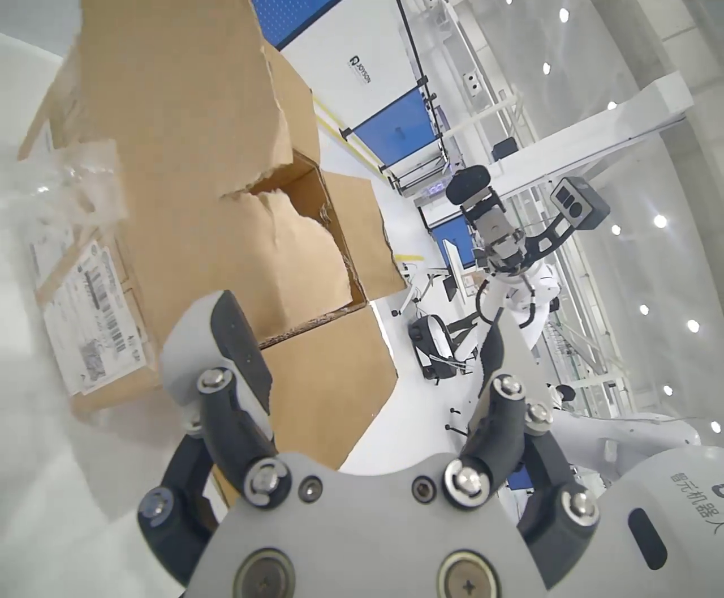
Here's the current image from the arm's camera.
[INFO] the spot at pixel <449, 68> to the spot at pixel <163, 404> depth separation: 4.47 m.
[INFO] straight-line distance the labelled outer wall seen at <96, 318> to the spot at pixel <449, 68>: 6.45 m.
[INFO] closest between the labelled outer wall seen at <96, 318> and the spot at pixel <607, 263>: The labelled outer wall seen at <96, 318>.
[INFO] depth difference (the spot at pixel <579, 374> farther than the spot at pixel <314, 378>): 5.26 m.
